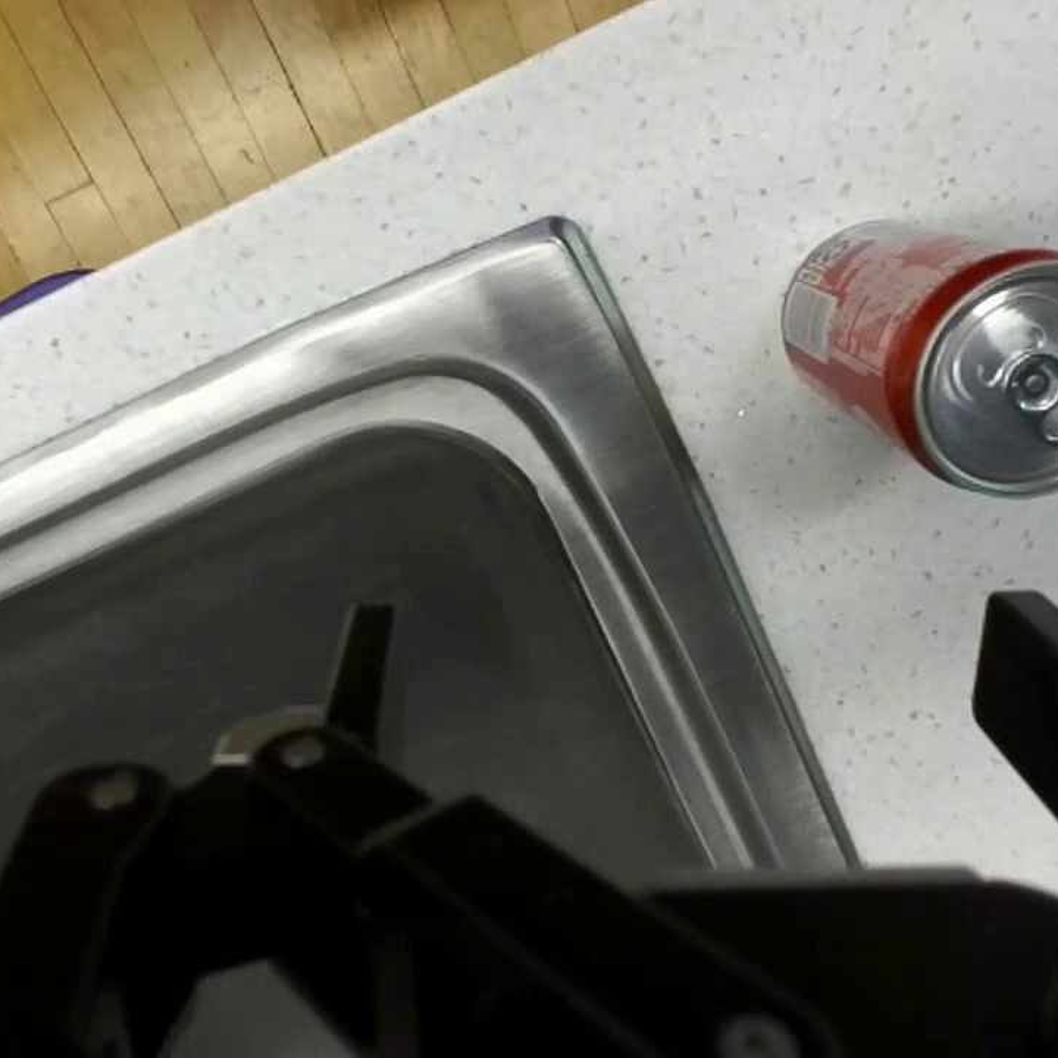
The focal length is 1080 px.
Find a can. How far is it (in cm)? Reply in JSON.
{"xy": [972, 340], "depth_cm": 23.7}
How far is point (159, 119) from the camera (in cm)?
112.7
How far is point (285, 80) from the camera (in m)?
1.12
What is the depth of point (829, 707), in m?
0.39
